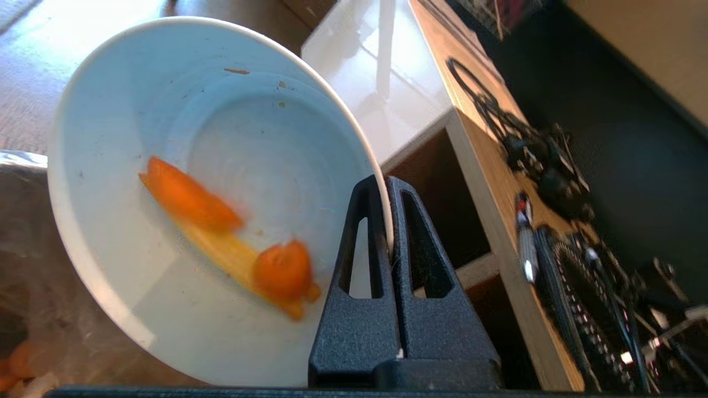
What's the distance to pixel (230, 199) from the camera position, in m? 0.164
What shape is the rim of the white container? The rim is round.
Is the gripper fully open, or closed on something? Closed on something
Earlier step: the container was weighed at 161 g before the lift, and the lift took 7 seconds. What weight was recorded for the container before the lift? 161 g
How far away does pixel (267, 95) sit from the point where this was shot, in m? 0.140
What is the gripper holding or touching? The rim of a white bowl
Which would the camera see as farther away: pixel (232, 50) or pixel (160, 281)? pixel (160, 281)
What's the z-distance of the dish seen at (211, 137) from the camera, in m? 0.155
